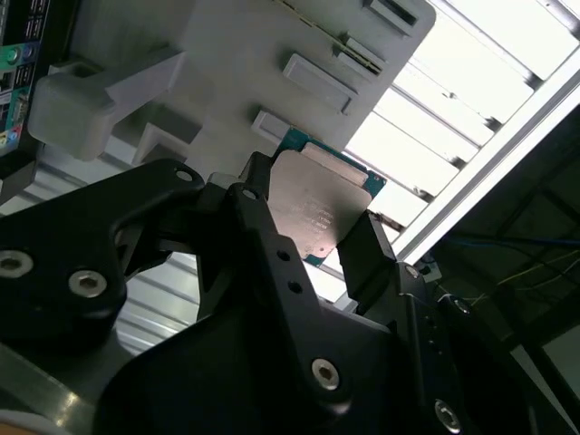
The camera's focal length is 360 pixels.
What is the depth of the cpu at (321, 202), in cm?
15.0
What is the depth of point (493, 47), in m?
0.262
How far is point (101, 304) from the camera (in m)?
0.059
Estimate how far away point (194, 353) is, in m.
0.063
